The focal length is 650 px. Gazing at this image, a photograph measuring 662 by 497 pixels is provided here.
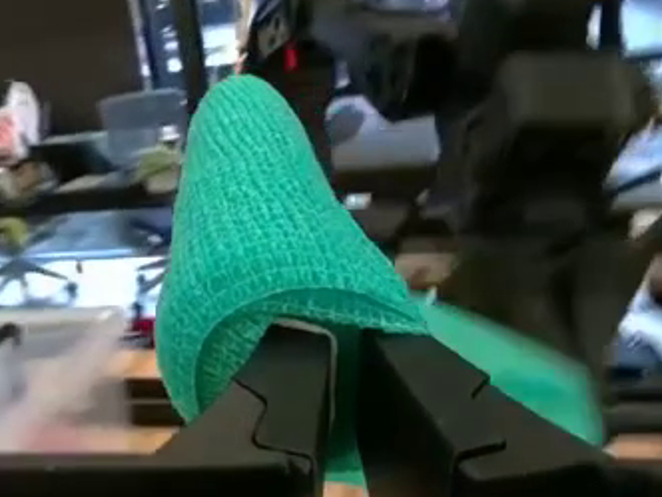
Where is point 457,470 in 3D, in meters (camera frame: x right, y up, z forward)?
(0.011, -0.020, 0.060)

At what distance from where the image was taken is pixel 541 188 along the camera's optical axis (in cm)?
27.8

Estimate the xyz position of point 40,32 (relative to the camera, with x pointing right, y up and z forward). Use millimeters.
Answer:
(-1594, 1183, 3361)

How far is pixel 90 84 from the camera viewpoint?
134.84 inches

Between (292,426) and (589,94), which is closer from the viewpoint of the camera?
(292,426)

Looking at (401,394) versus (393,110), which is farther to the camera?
(393,110)

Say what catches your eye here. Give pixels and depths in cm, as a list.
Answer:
- folded hump [268,248]: 9.7 cm

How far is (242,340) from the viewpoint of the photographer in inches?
3.69

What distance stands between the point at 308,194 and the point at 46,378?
51.6 centimetres

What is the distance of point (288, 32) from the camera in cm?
54.8

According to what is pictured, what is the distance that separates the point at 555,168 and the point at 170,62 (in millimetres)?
3406

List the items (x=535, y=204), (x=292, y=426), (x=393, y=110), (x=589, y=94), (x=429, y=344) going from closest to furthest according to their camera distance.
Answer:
(x=292, y=426) → (x=429, y=344) → (x=589, y=94) → (x=535, y=204) → (x=393, y=110)

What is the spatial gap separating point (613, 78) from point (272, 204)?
0.199 m

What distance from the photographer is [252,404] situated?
0.070 m

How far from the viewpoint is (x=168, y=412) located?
29.52 inches

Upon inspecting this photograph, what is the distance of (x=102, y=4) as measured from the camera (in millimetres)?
3293

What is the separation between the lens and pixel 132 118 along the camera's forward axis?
3.280 m

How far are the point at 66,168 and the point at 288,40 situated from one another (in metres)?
2.069
